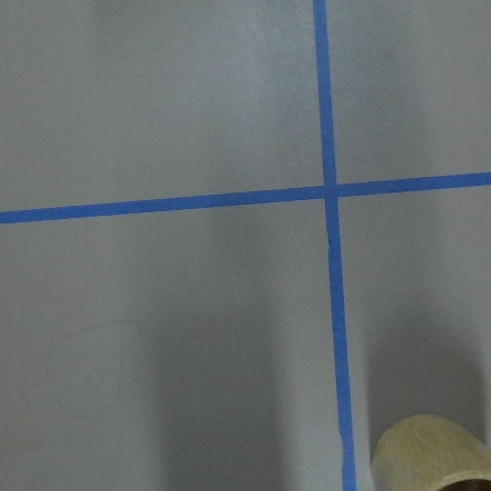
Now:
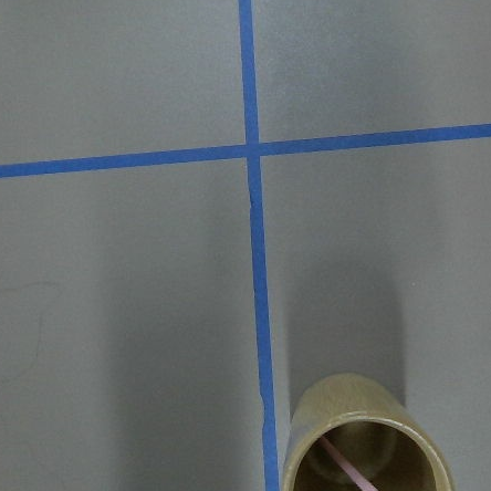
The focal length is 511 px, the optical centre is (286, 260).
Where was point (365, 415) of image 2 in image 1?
[480, 474]
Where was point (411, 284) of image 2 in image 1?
[490, 326]
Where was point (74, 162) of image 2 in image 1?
[155, 202]
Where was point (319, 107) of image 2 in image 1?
[396, 149]
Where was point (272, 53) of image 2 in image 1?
[349, 96]
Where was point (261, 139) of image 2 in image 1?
[339, 181]
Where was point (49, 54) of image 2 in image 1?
[129, 96]
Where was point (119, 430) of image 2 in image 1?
[201, 467]
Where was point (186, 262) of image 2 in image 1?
[265, 302]
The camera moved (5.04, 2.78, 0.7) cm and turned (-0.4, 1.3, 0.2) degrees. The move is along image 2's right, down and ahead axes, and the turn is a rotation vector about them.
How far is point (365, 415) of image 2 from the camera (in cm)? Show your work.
In image 1: (480, 474)
Lens distortion: small
Without the rotation = (480, 474) rotated by (0.4, -1.3, -0.2) degrees = (467, 467)
Shift in x = 467 - 365 = 102 px
Pixels from centre = 467 - 286 = 181 px
Depth = (focal length · move right - pixels from centre · move ahead) / shift = (511 · 5.04 - 181 · 0.7) / 102 = (2575.44 - 126.7) / 102 = 2448.74 / 102 = 24.0 cm
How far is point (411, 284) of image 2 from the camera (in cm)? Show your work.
In image 1: (490, 326)
Lens distortion: small
Without the rotation = (490, 326) rotated by (0.4, -1.3, -0.2) degrees = (477, 321)
Shift in x = 477 - 411 = 66 px
Pixels from centre = 477 - 286 = 191 px
Depth = (focal length · move right - pixels from centre · move ahead) / shift = (511 · 5.04 - 191 · 0.7) / 66 = (2575.44 - 133.7) / 66 = 2441.74 / 66 = 37.0 cm
